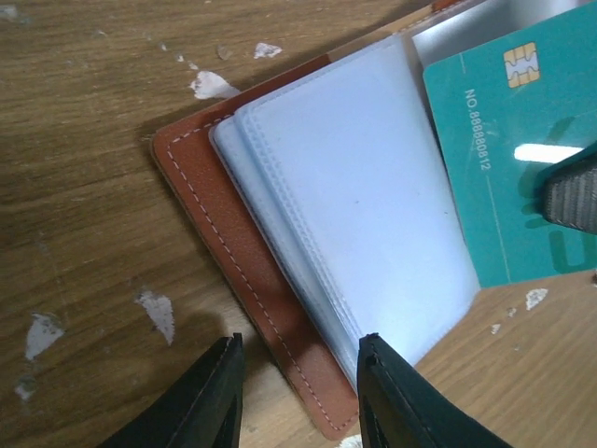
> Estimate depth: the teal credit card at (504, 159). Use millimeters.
119mm.
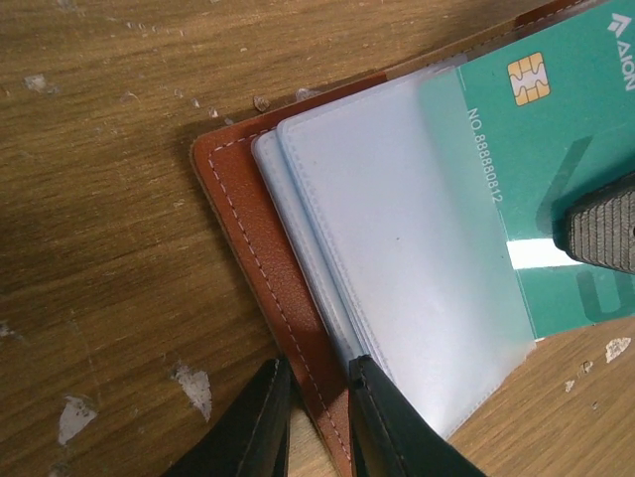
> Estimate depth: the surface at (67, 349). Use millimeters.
78mm.
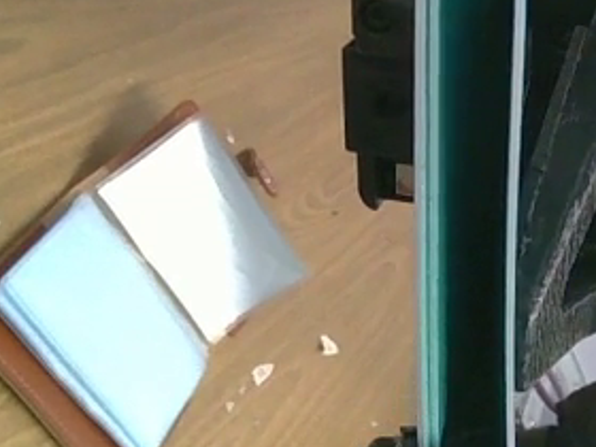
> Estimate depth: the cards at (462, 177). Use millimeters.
79mm.
